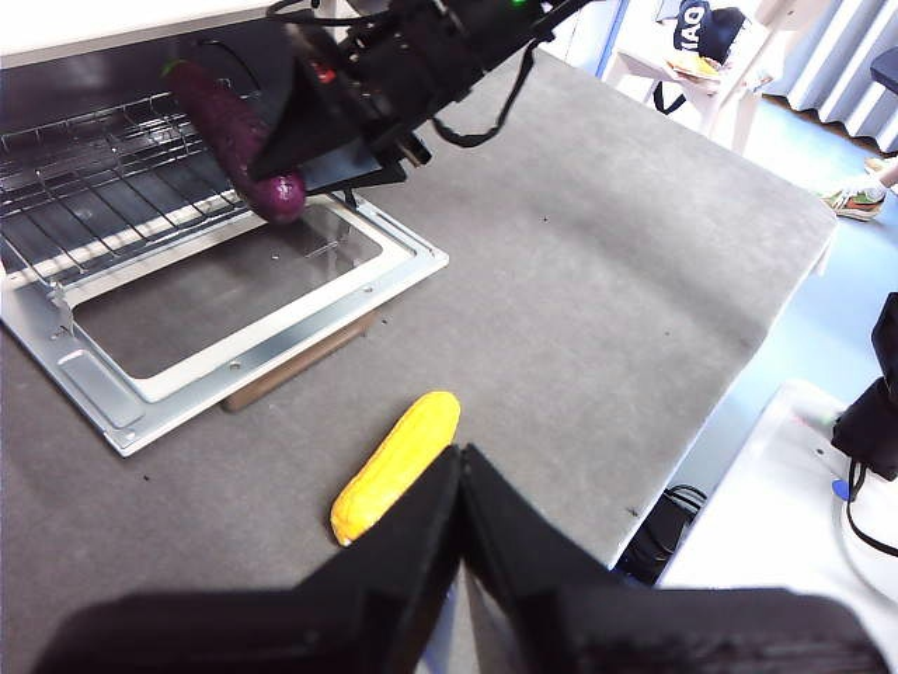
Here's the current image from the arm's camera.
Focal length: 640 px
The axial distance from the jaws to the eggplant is 355 mm.
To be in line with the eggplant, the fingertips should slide 162 mm left.
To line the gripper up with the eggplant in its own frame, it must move 58 mm up.
